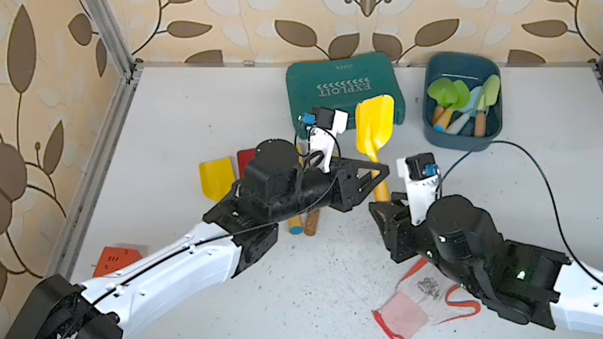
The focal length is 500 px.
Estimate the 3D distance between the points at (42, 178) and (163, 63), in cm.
41.7
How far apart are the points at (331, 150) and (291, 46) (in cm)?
57.2
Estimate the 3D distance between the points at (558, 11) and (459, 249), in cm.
77.5
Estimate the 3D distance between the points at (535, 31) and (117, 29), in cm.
98.5
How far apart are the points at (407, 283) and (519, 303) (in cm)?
35.0
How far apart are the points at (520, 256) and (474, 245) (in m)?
0.068
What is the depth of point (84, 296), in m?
0.457
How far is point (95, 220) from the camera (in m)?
0.994
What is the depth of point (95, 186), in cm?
105.0
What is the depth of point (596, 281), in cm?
52.7
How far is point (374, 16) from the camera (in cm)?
115.9
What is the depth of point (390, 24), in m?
1.176
